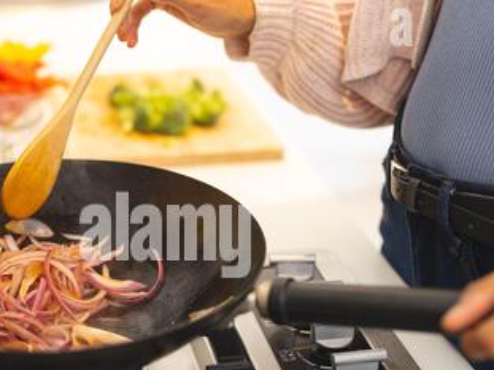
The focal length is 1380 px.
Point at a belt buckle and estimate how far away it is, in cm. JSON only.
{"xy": [405, 183], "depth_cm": 117.9}
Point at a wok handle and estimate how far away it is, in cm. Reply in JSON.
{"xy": [355, 305], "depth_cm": 91.6}
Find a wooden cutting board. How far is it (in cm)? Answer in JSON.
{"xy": [173, 150], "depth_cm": 151.5}
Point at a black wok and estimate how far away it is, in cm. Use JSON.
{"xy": [150, 323], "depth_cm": 110.7}
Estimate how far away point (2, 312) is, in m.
1.072
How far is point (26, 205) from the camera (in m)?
1.140
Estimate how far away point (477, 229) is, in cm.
113.0
